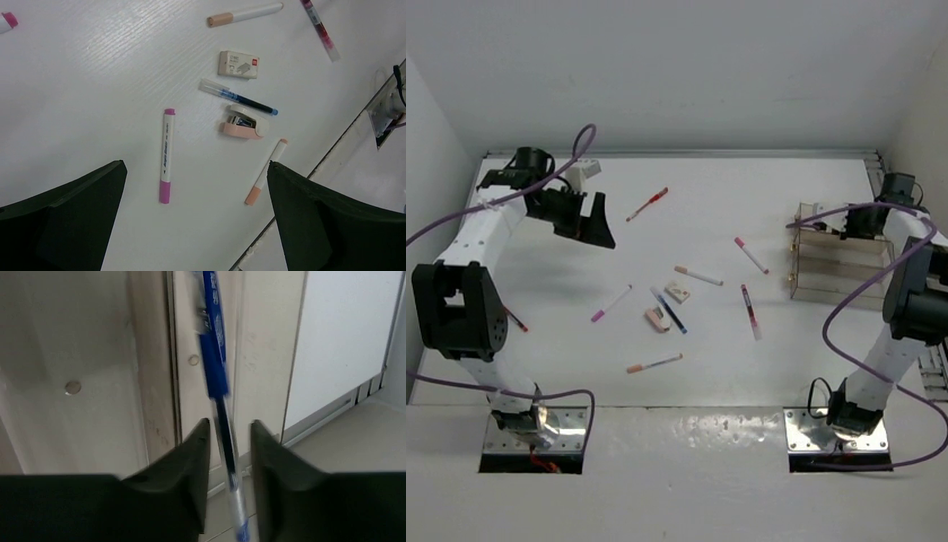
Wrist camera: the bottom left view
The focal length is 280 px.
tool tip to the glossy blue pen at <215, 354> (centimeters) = 5.1
